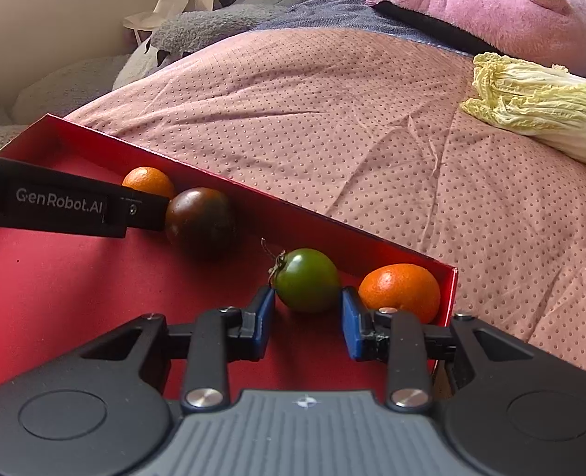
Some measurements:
- i need the depth for the point at (417,374)
A rough figure will do.
- Approx. 6 cm
- i need the depth for the point at (541,9)
A rough figure will do.
- Approx. 24 cm
- i need the depth for the point at (144,13)
A rough figure will do.
- Approx. 98 cm
- i need the depth for the point at (503,135)
A rough figure will do.
- Approx. 24 cm
- i need the depth for the point at (189,135)
A rough figure will do.
- Approx. 25 cm
- i need the depth for the point at (369,210)
A rough figure will do.
- Approx. 21 cm
- Depth of the point at (508,5) from the viewer? A rough figure will do.
- Approx. 26 cm
- Could you work out the distance between the point at (189,135) and the point at (503,135)? A rough figure will do.
- Approx. 25 cm
